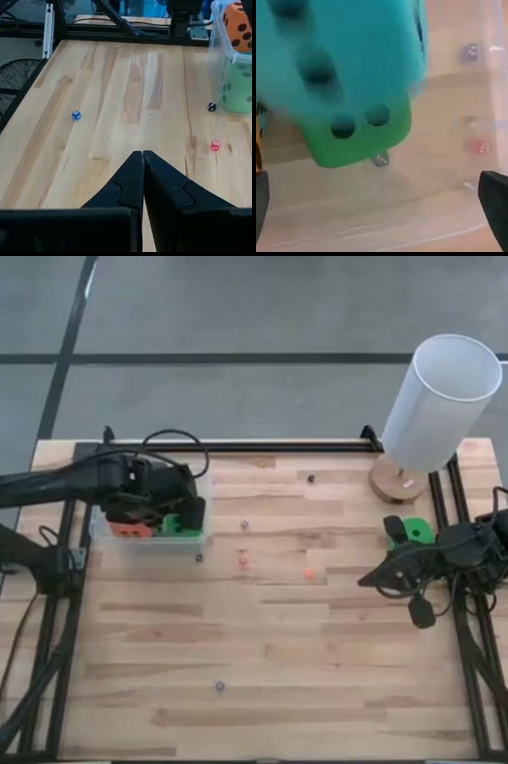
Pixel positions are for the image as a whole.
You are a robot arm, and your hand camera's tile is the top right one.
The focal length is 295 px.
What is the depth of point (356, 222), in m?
0.293
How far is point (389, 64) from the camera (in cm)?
11.2
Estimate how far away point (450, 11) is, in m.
0.289
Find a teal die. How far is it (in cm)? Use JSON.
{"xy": [320, 38], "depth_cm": 10.2}
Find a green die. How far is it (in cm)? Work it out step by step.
Location: (351, 132)
Edge pixels: (309, 147), (411, 123)
Size in the image = √((411 − 309)² + (147 − 123)²) = 105 px
True size ≈ 7.5 cm
Distance from the camera = focal length × true size / size in the image = 295 × 7.5 / 105 = 21.1 cm
